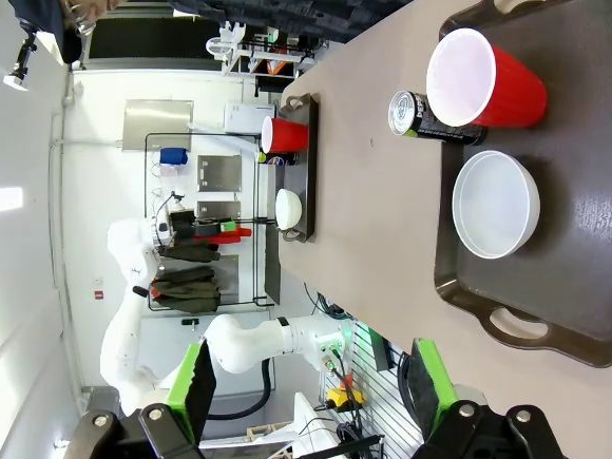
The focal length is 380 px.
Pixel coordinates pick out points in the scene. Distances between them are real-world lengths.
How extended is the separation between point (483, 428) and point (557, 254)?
0.331 metres

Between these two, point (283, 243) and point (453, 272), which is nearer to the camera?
point (453, 272)

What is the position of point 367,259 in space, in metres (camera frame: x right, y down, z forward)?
(0.119, 0.056, 0.727)

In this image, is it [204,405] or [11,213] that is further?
[11,213]

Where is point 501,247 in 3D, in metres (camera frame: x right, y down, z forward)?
(0.216, 0.018, 0.384)

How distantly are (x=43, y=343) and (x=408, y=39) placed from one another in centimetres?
385.0

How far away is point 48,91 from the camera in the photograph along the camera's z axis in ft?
10.962

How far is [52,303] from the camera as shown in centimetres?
333.5

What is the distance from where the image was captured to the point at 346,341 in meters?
1.090

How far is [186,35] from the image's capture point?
4.274m

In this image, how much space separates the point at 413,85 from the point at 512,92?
28.9 cm

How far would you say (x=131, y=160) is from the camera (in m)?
4.133

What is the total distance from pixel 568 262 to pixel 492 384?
0.192 meters

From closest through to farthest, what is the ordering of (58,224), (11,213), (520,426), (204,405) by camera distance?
(520,426)
(204,405)
(11,213)
(58,224)

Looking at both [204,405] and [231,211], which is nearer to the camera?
[204,405]

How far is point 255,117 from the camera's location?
4142mm

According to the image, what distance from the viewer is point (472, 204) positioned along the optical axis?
42.0 centimetres

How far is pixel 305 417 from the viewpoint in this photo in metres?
1.253

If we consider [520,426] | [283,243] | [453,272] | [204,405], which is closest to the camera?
[520,426]

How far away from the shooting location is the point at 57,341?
3.323 m

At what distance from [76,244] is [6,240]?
151.9cm

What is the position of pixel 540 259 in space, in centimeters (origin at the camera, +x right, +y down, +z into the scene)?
(25.3, 3.0, 35.8)

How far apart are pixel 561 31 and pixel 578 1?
0.137 feet
